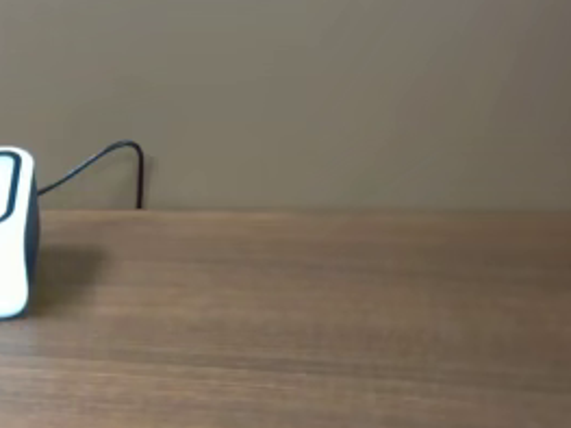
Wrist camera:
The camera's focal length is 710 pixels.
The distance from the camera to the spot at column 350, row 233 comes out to 59 cm.
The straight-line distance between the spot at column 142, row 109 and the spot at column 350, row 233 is 20 cm.
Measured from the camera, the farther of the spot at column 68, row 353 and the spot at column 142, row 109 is the spot at column 142, row 109.
